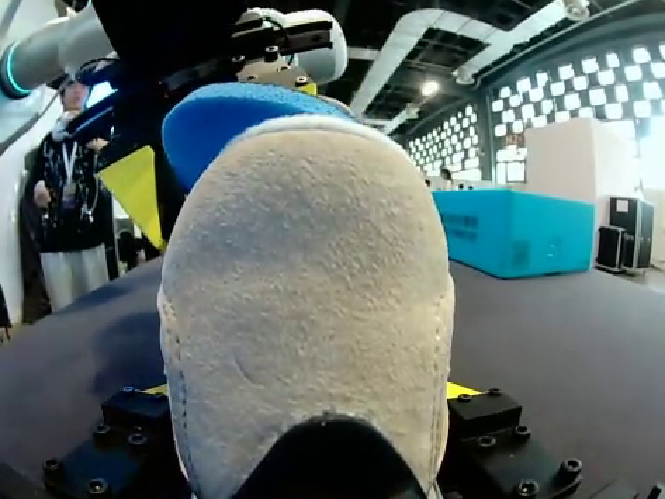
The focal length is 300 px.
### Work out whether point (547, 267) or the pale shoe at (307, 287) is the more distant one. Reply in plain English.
Of the two, point (547, 267) and the pale shoe at (307, 287), the farther is point (547, 267).

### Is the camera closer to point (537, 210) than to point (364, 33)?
yes

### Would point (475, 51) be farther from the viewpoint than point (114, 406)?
yes

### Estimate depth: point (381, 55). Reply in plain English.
The camera sees point (381, 55) at a depth of 5.29 m.

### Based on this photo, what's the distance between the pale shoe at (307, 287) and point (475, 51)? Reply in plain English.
In the real scene, the pale shoe at (307, 287) and point (475, 51) are separated by 6.89 m, point to point.

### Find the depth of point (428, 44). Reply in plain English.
From where the picture was taken, point (428, 44) is about 4.87 m away.

